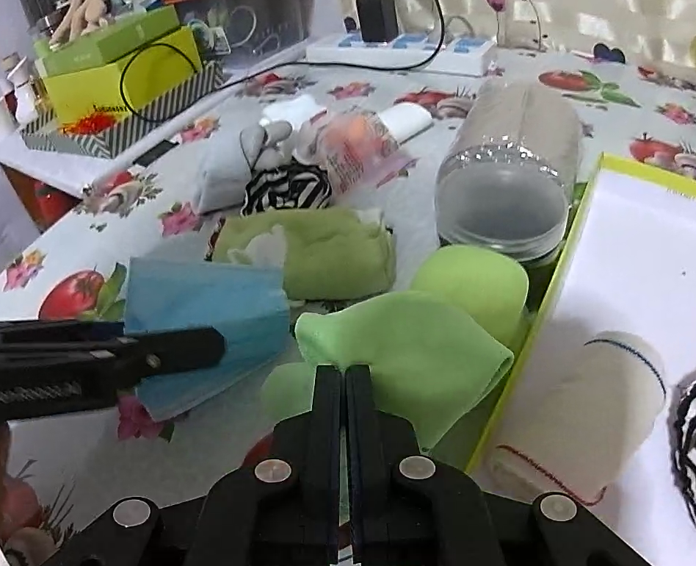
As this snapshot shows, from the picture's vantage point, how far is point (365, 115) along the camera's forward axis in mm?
338

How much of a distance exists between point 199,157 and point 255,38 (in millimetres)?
329

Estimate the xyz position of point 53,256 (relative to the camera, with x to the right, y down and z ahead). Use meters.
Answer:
(-0.273, -0.023, 0.355)

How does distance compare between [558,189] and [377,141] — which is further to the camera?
[377,141]

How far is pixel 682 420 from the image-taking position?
0.518 feet

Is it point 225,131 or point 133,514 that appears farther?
point 225,131

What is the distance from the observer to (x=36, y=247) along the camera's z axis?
372mm

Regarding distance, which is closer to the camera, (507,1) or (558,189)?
(558,189)

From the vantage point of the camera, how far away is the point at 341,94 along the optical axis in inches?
19.07

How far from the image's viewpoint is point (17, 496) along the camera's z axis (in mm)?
190

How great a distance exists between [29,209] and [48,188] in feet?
0.594

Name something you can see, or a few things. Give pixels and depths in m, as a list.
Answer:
- light green cloth (404, 353): 0.130 m
- beige cloth (591, 418): 0.138 m
- power strip (397, 48): 0.514 m

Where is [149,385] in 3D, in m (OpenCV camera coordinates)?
(-0.089, 0.047, 0.187)

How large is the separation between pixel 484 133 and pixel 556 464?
0.201 metres

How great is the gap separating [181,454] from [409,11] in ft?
2.101

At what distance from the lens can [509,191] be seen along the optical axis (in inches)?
8.66

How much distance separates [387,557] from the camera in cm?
6.7

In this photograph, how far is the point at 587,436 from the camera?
134 millimetres
